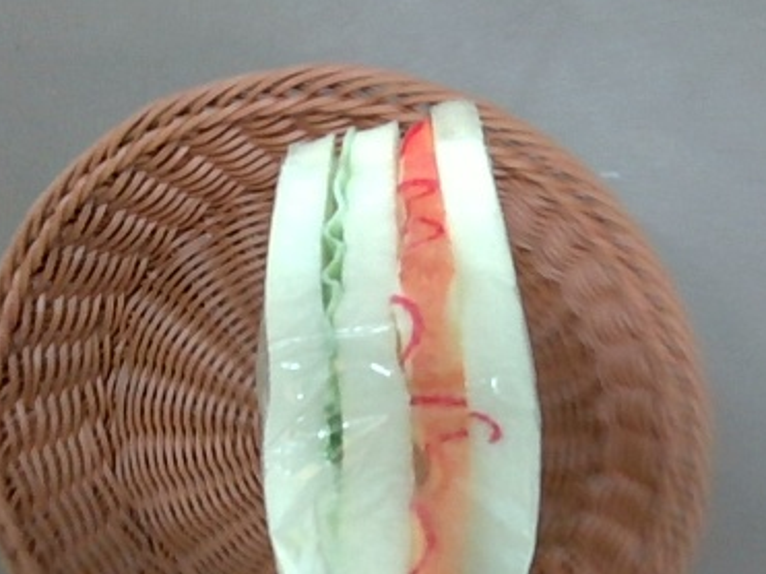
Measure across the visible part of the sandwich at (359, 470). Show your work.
Physical span ≈ 4.9 cm
Edges: (263, 470), (539, 470)
Span in pixels = 539 - 263 = 276 px
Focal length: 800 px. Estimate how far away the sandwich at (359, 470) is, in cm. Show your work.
Depth = focal length * physical span / span in pixels = 800 * 4.9 / 276 = 14.2 cm
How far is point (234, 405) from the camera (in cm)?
35.3
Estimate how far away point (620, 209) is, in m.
0.29
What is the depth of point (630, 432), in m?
0.33
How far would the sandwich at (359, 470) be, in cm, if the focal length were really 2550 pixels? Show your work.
Depth = focal length * physical span / span in pixels = 2550 * 4.9 / 276 = 45.3 cm
